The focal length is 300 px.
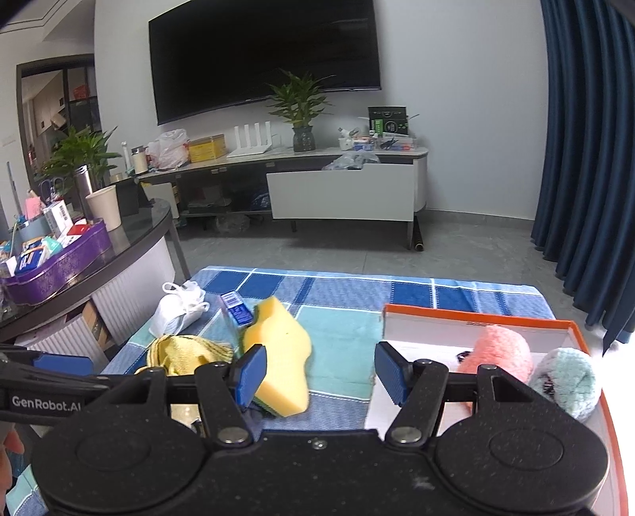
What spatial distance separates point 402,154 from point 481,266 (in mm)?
594

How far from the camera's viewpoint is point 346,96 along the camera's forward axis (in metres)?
1.286

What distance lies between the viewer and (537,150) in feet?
3.747

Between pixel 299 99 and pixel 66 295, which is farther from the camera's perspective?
pixel 299 99

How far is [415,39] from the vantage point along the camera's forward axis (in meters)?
1.050

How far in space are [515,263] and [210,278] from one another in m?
1.299

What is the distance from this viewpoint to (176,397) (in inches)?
3.25

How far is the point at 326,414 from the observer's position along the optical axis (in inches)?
9.88

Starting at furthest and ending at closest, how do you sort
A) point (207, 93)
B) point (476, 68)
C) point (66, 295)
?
point (207, 93) > point (476, 68) > point (66, 295)

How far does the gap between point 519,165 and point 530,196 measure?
0.641 feet

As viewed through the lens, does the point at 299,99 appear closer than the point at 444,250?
Yes

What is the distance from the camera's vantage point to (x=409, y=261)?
1.237 metres

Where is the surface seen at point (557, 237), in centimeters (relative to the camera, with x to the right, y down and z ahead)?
(111.7, -19.2, 104.8)

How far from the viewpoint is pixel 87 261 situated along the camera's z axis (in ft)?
1.449

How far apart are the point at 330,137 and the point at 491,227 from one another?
1.013 meters

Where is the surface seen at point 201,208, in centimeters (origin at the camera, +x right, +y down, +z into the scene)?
(-65.0, -38.6, 150.7)

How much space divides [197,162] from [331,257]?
3.116 ft

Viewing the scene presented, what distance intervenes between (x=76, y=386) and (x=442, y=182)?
5.403ft

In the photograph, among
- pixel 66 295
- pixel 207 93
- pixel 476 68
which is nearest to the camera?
pixel 66 295

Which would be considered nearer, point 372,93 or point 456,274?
point 456,274

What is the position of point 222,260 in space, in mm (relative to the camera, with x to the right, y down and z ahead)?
(-470, -84, 1386)

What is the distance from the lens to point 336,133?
52.63 inches

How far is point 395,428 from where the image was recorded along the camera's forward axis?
0.058 metres
